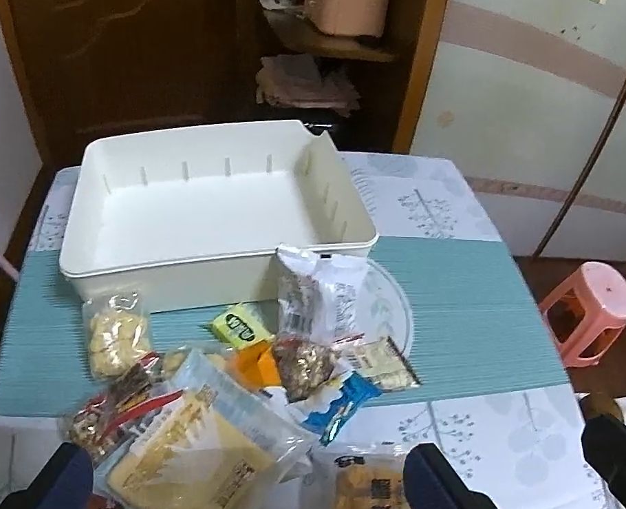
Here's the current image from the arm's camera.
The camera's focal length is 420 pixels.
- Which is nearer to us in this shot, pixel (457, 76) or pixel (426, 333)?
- pixel (426, 333)
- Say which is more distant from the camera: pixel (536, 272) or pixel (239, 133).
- pixel (536, 272)
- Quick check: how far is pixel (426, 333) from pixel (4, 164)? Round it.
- 1.43 m
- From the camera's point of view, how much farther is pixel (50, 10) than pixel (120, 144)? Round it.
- 0.59 m
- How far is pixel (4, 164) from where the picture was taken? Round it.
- 1.16 m
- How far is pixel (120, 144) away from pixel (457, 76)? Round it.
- 0.83 m
